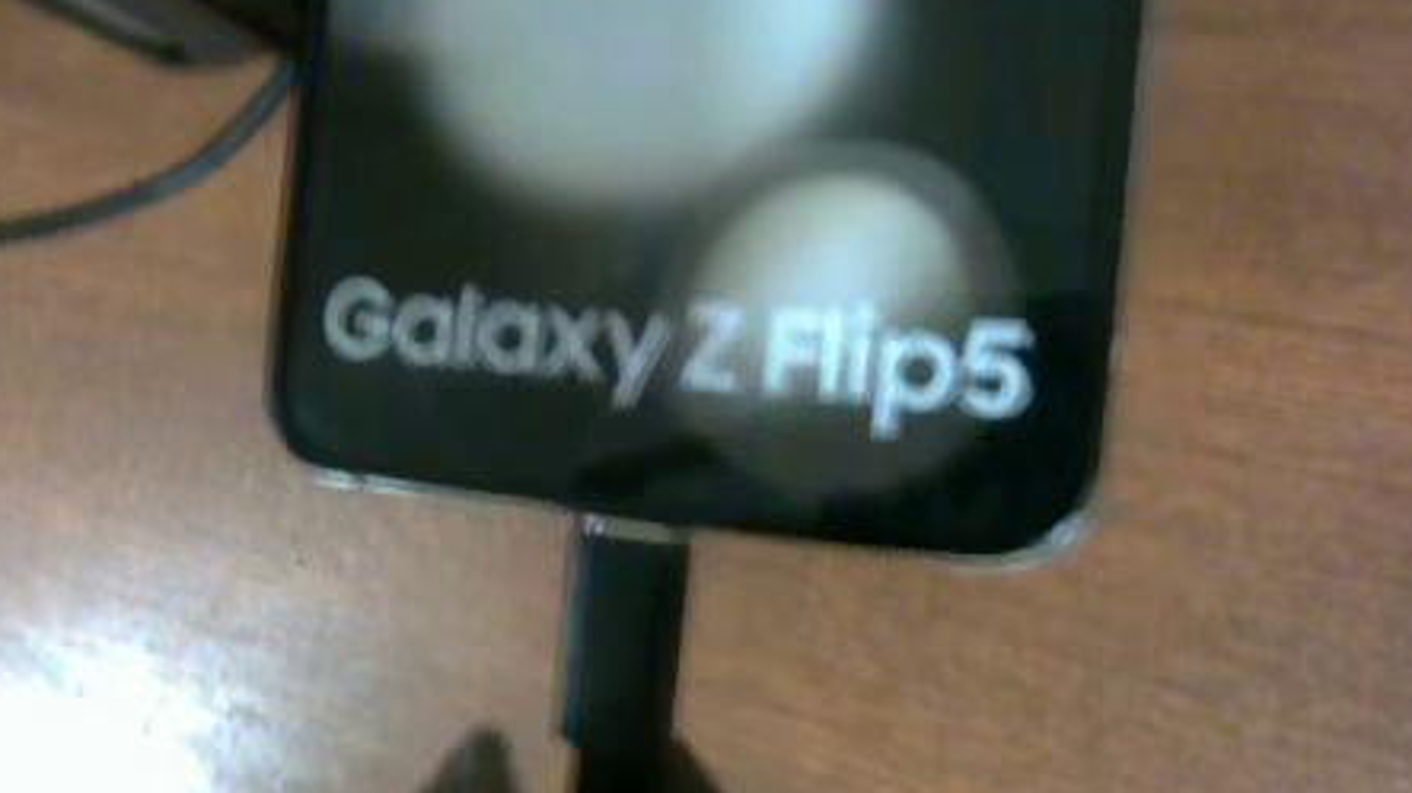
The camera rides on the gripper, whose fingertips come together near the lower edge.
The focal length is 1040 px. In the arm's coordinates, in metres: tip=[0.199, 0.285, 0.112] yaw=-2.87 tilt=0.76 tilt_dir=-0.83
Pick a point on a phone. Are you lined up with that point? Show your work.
Phone: at (709, 176)
Where the gripper would land if it went straight down: (829, 709)
Offset right in the image ≈ 0.020 m (as if seen from straight overhead; perspective puts the point's pixel left of the landing spot)
Offset up in the image ≈ 0.045 m
Image right, in the arm's axes = (cos(yaw), sin(yaw)) = (cos(-2.87), sin(-2.87)) = (-0.963, -0.268)
Image up, in the arm's axes = (-sin(yaw), cos(yaw)) = (0.268, -0.963)
Move = offset right × image right + offset up × image up = 0.020 × (-0.963, -0.268) + 0.045 × (0.268, -0.963) = (-0.007, -0.049) m
Target = tip + move = (0.199, 0.285) + (-0.007, -0.049) = (0.192, 0.236) m
Length of the move = √((-0.007)² + (-0.049)²) = 0.049 m
Lined up (within 0.02 m)? 0.049 ≥ 0.02, so no
